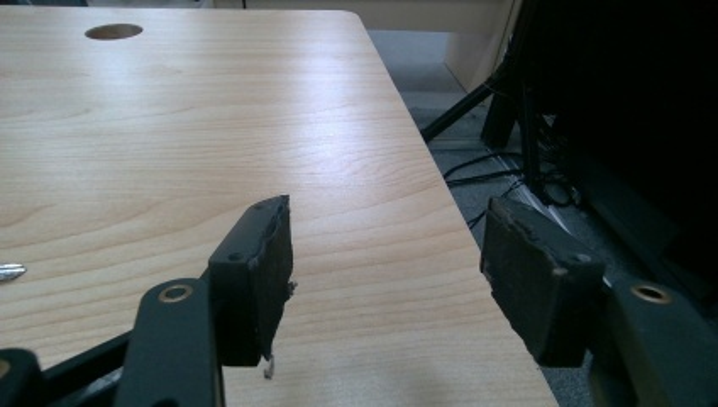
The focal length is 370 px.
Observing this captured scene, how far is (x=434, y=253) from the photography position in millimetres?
159

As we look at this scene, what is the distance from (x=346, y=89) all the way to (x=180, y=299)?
239 millimetres

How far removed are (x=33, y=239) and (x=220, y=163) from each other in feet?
0.284

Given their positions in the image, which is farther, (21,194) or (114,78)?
(114,78)

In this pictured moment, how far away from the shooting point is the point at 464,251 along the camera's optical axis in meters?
0.161

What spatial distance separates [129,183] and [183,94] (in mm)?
102

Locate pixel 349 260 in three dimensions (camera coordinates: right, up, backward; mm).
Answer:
(-4, -24, -155)

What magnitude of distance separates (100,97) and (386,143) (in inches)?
7.90

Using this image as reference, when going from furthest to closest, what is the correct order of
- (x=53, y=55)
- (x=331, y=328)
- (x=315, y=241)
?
(x=53, y=55) > (x=315, y=241) > (x=331, y=328)

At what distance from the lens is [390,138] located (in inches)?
9.02

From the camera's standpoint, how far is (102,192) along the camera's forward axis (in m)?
0.180

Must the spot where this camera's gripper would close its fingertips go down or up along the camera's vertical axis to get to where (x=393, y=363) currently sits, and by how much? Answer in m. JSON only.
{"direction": "down", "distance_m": 0.047}

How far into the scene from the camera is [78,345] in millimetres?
122

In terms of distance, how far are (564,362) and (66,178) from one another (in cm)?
22.5

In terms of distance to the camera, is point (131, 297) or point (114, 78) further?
point (114, 78)

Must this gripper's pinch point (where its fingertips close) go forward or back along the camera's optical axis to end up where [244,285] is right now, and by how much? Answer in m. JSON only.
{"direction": "back", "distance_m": 0.044}

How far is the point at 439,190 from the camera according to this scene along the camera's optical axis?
192 millimetres

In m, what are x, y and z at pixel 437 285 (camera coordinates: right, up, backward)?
(0.032, -0.033, -0.147)

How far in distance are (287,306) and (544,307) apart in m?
0.094

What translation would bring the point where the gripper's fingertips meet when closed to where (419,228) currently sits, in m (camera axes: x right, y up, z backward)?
(0.019, -0.005, -0.058)

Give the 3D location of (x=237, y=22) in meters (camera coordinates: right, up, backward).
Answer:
(-0.128, 0.191, -0.389)

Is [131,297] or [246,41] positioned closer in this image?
[131,297]

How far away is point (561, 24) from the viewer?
104.3 cm

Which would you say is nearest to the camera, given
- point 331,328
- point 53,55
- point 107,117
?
point 331,328

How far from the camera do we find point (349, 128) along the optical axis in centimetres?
23.6

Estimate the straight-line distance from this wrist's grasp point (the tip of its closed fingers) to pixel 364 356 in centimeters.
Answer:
4.7

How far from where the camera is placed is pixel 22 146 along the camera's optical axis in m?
0.205
